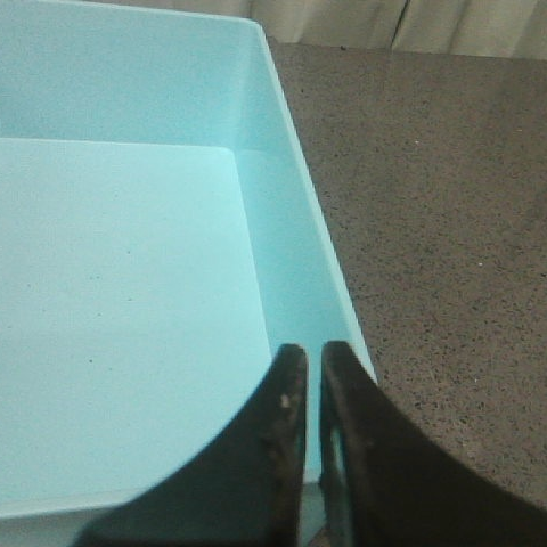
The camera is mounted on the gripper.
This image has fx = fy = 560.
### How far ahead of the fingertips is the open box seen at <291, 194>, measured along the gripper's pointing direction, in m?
0.173 metres

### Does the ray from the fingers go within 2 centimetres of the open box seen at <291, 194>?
yes

